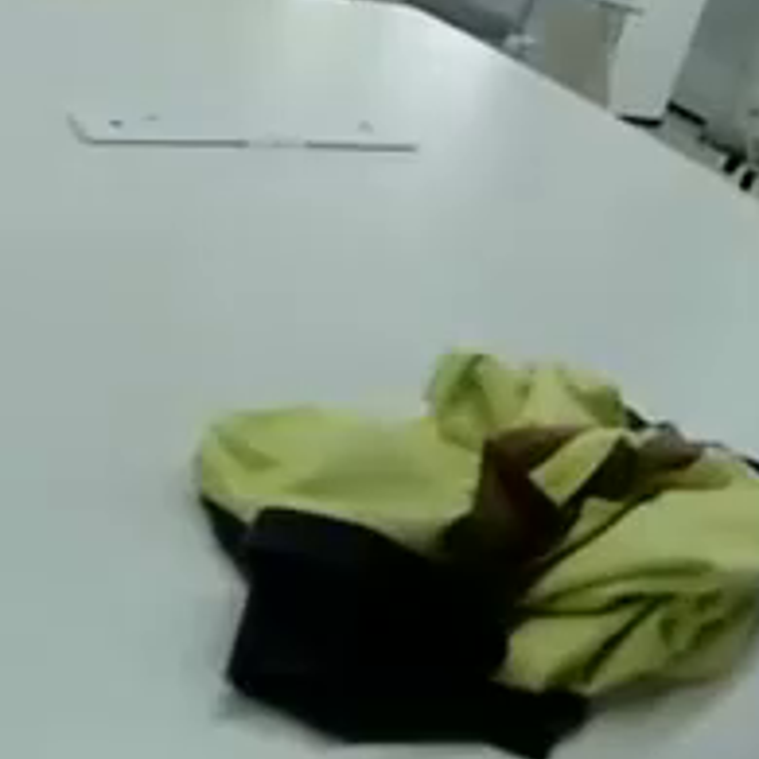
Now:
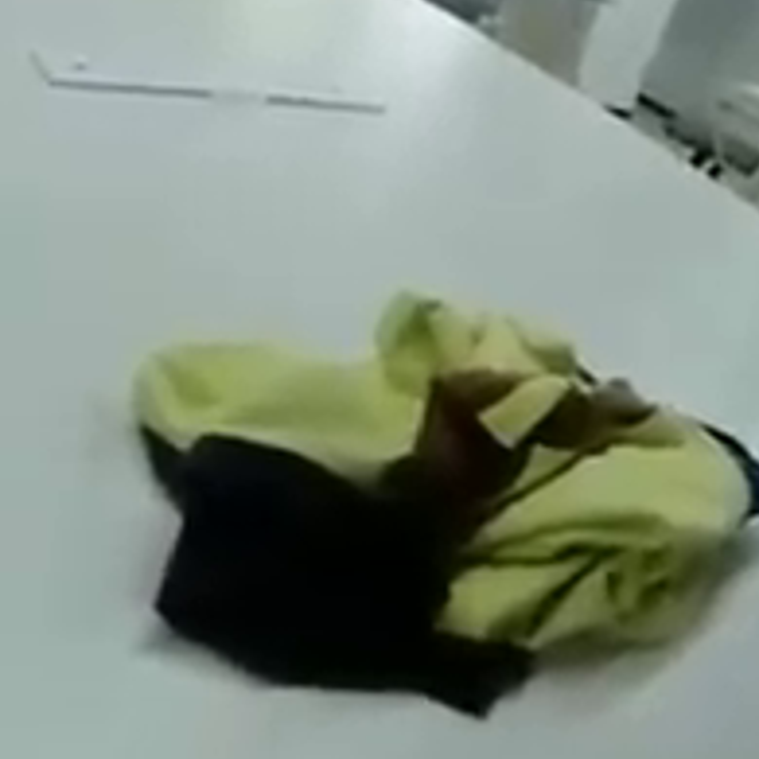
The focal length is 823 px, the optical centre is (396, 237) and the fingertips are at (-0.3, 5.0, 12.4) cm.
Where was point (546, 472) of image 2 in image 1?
[598, 524]
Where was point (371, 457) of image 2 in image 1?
[430, 520]
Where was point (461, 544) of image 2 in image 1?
[518, 599]
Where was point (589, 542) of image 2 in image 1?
[642, 591]
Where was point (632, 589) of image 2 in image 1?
[685, 632]
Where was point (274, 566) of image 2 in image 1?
[339, 631]
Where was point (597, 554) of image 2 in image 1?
[650, 602]
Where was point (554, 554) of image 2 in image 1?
[607, 604]
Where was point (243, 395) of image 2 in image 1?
[302, 465]
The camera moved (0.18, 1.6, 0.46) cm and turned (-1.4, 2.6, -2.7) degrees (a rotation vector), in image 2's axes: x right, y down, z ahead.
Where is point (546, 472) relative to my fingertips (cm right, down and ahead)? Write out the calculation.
Match in image 1: (598, 524)
Lens distortion: too large to triangulate
Depth by eye ≈ 26.2 cm
Right of the camera ≈ 5.0 cm
Down from the camera ≈ 7.8 cm
Offset = (right, down, depth) - fingertips = (5.0, 7.8, 26.2) - (-0.3, 5.0, 12.4) = (5.3, 2.8, 13.8) cm
Between the fingers? no
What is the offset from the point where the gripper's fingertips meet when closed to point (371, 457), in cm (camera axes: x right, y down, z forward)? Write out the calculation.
Match in image 1: (430, 520)
Lens distortion: too large to triangulate
Depth by eye ≈ 25.9 cm
Right of the camera ≈ -0.8 cm
Down from the camera ≈ 7.1 cm
Offset = (right, down, depth) - fingertips = (-0.8, 7.1, 25.9) - (-0.3, 5.0, 12.4) = (-0.5, 2.1, 13.5) cm
Between the fingers? no
